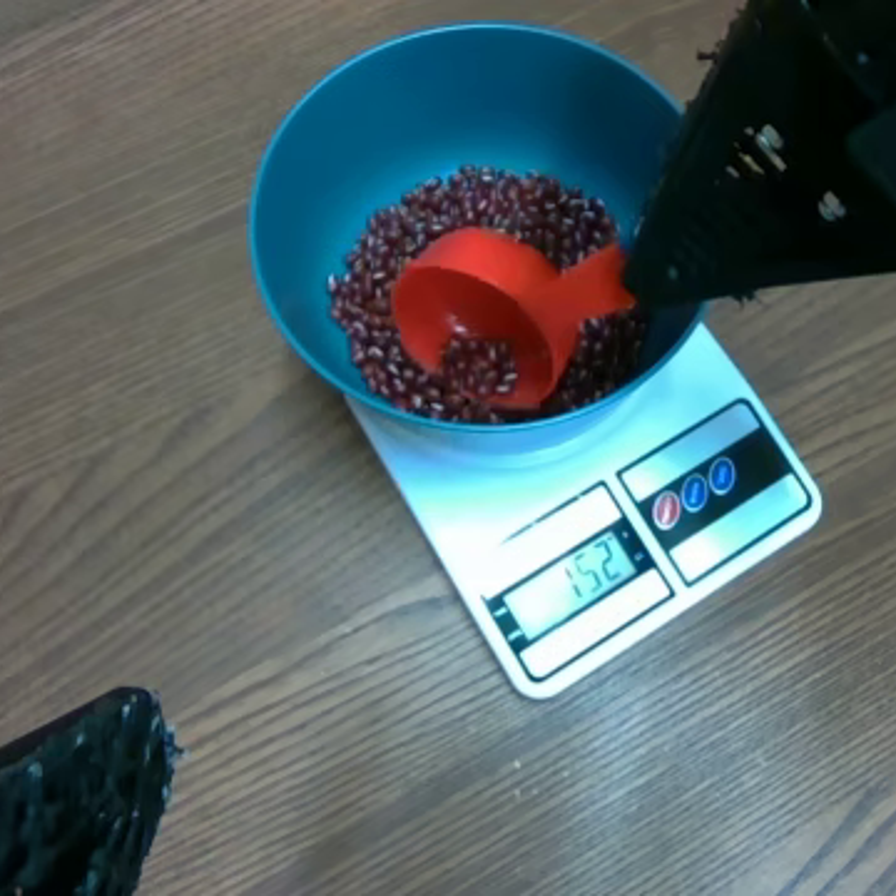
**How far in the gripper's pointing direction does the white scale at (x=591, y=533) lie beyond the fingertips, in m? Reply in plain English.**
The along-axis distance from the fingertips to the white scale at (x=591, y=533) works out to 0.213 m.

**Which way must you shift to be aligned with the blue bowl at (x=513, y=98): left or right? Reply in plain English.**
From the hand's current position, the blue bowl at (x=513, y=98) is to the left.

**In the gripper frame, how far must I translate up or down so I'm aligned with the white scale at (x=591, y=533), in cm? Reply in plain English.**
For the arm to point straight at the white scale at (x=591, y=533), its up/down shift in gripper coordinates is 10.5 cm down.

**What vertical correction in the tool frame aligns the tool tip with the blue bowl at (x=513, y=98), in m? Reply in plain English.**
In the gripper's frame, the vertical correction needed to align with the blue bowl at (x=513, y=98) is 0.056 m up.

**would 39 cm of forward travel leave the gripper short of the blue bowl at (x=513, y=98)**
no

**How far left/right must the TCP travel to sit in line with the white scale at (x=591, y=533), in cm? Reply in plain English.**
Taken left-right from the claw, the white scale at (x=591, y=533) is located 1.1 cm to the right.

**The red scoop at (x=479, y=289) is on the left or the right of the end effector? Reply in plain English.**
From the hand's current position, the red scoop at (x=479, y=289) is to the left.

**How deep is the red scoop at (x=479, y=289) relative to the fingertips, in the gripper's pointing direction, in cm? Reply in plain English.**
Measured along the approach axis, the fingertips are short of the red scoop at (x=479, y=289) by 18.1 cm.

